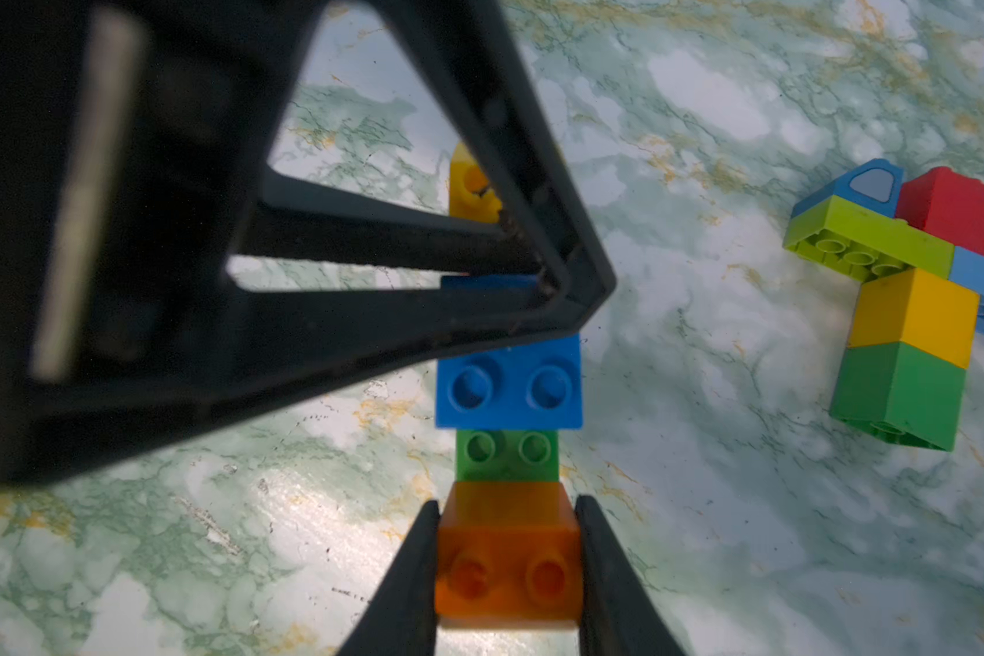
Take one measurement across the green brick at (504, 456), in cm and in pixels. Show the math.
True span ≈ 2.6 cm
Edges: (456, 456), (558, 456)
Apparent span = 558 - 456 = 102 px
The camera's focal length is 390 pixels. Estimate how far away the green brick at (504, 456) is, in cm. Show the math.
Distance from the camera = focal length × true span / apparent span = 390 × 2.6 / 102 = 9.9 cm
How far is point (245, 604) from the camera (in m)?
0.190
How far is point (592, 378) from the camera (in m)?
0.215
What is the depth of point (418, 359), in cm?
6.3
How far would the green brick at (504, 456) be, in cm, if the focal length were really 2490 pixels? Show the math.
Distance from the camera = focal length × true span / apparent span = 2490 × 2.6 / 102 = 63.5 cm
